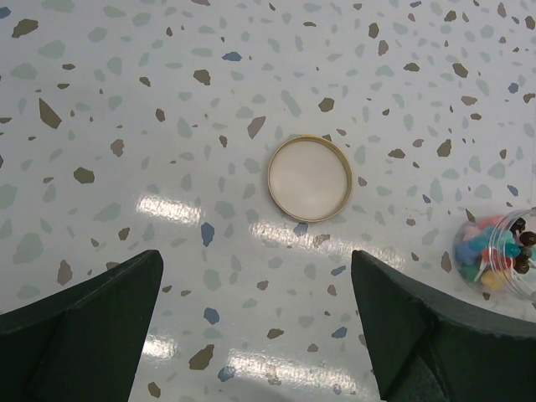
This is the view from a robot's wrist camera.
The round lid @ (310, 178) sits 0.190 m from the gripper's fingertips.
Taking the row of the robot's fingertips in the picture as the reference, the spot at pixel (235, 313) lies below it.
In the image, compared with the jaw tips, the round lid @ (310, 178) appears higher.
